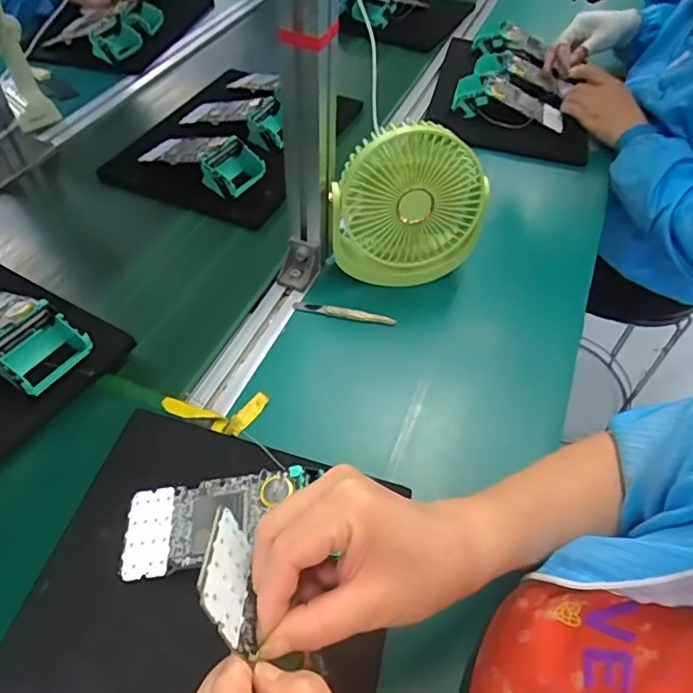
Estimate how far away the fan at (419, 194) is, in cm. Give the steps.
Opposite edges: (410, 123), (410, 287)
Actual size parallel to the image plane ≈ 17.3 cm
Size in the image = 287 - 123 = 164 px
Focal length ≈ 550 px
Depth = focal length * actual size / size in the image = 550 * 17.3 / 164 = 58.0 cm
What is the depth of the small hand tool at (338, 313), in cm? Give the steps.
Opposite edges: (292, 304), (396, 323)
Actual size parallel to the image plane ≈ 11.4 cm
Size in the image = sqrt((396 - 292)^2 + (323 - 304)^2) = 106 px
Depth = focal length * actual size / size in the image = 550 * 11.4 / 106 = 59.2 cm
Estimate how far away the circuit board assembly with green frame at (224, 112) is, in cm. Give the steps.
Opposite edges: (179, 124), (282, 115)
Actual size parallel to the image plane ≈ 14.6 cm
Size in the image = sqrt((282 - 179)^2 + (124 - 115)^2) = 103 px
Depth = focal length * actual size / size in the image = 550 * 14.6 / 103 = 78.0 cm
